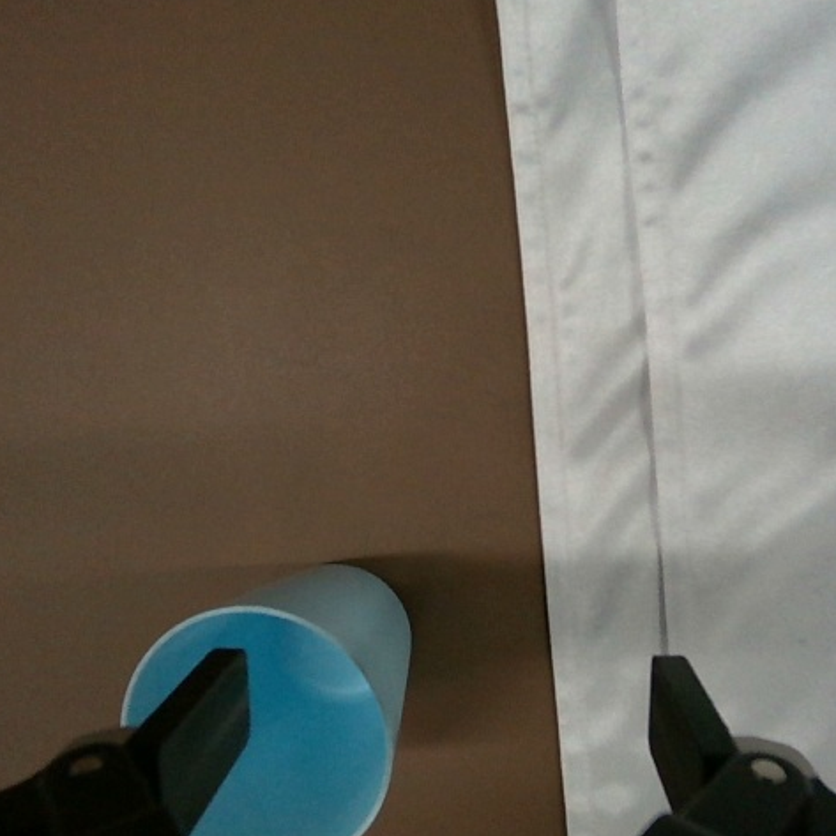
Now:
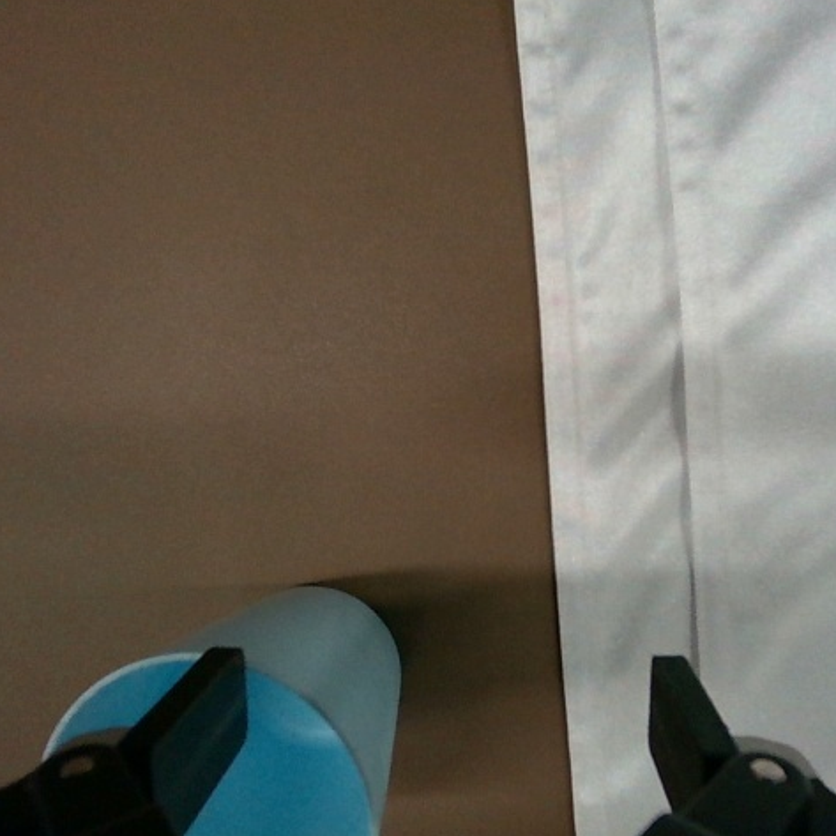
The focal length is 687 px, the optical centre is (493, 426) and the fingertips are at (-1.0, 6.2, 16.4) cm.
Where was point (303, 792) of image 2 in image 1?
[334, 746]
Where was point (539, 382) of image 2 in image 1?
[528, 388]
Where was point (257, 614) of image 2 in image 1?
[287, 588]
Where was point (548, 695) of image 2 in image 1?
[538, 656]
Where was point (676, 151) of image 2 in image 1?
[640, 192]
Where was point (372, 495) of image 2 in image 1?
[386, 486]
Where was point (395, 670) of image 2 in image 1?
[406, 636]
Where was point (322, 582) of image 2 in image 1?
[343, 560]
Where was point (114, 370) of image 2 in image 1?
[164, 380]
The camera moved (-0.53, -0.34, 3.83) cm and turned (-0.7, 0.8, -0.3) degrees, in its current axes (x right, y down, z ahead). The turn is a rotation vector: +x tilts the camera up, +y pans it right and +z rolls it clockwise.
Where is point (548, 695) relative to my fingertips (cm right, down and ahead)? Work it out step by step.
Same point in image 1: (538, 656)
Lens distortion: small
Corrected for the turn = (538, 656) rotated by (0.7, -0.8, 0.3) degrees = (527, 647)
Disparity in y = 647 - 695 = -48 px
Pixels from centre = 647 - 426 = 221 px
Depth = (focal length * move down - pixels from centre * move ahead) / disparity = (687 * (-0.34) - 221 * 3.83) / (-48) = (-233.58 - 846.43) / (-48) = -1080.01 / (-48) = 22.5 cm
Right of the camera = (x - centre x) * depth / focal length = (548 - 493) * 22.5 / 687 = 1.8 cm
Down from the camera = (y - centre y) * depth / focal length = (695 - 426) * 22.5 / 687 = 8.8 cm
Offset = (right, down, depth) - fingertips = (1.8, 8.8, 22.5) - (-1.0, 6.2, 16.4) = (2.8, 2.6, 6.1) cm
Is that point where the fingertips would close? no
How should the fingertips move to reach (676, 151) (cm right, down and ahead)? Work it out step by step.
Same point in image 1: (640, 192)
Lens distortion: small
Corrected for the turn = (640, 192) rotated by (0.7, -0.8, 0.3) degrees = (632, 184)
Disparity in x = 632 - 676 = -44 px
Pixels from centre = 632 - 493 = 139 px
Depth = (focal length * move right - pixels from centre * move ahead) / disparity = (687 * (-0.53) - 139 * 3.83) / (-44) = (-364.11 - 532.37) / (-44) = -896.48 / (-44) = 20.4 cm
Right of the camera = (x - centre x) * depth / focal length = (676 - 493) * 20.4 / 687 = 5.4 cm
Down from the camera = (y - centre y) * depth / focal length = (151 - 426) * 20.4 / 687 = -8.2 cm
Offset = (right, down, depth) - fingertips = (5.4, -8.2, 20.4) - (-1.0, 6.2, 16.4) = (6.4, -14.4, 4.0) cm
Is that point where the fingertips would close? no
